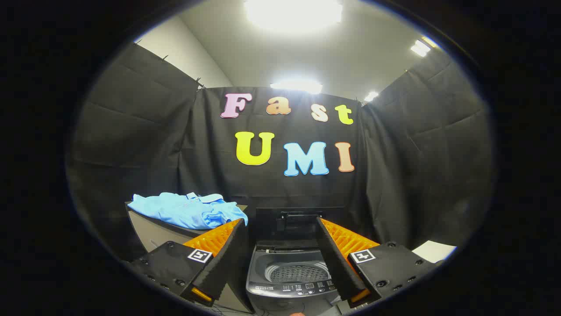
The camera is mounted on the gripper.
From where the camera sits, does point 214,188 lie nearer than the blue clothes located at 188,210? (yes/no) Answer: no
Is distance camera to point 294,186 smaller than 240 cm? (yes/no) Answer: yes
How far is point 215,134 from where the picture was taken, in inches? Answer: Its depth is about 41.1 in.
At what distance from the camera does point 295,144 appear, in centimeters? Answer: Around 113.2 cm.
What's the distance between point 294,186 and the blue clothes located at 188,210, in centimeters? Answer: 81.2 cm
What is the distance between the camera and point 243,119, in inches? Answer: About 45.3 in from the camera.
